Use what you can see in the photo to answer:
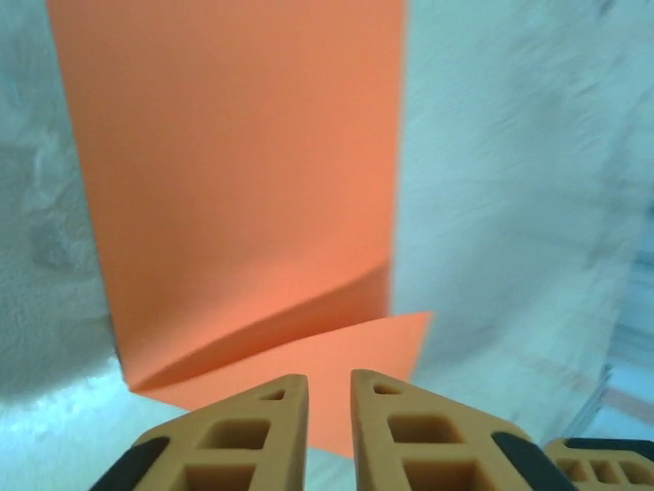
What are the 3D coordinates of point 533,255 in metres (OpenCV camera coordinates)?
(0.142, 0.008, 0.267)

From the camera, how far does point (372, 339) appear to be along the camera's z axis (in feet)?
0.540

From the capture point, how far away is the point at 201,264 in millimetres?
105

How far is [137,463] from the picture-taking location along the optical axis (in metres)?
0.058

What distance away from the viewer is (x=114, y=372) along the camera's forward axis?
0.096 metres

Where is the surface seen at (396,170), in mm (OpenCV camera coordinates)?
(28, -27, 148)

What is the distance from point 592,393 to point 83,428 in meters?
0.672

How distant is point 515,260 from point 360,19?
186 mm

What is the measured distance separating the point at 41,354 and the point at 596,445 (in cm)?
20.6

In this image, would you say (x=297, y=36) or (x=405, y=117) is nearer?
(x=297, y=36)

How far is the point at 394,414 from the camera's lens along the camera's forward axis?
7.1 cm

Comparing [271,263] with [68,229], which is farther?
[271,263]

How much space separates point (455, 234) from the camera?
18.9 cm

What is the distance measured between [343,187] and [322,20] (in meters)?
0.049

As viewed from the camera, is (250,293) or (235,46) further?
(250,293)

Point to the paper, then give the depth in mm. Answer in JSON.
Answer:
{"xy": [235, 174], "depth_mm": 105}

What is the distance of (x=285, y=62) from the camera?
4.18 inches

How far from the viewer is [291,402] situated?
0.076 meters
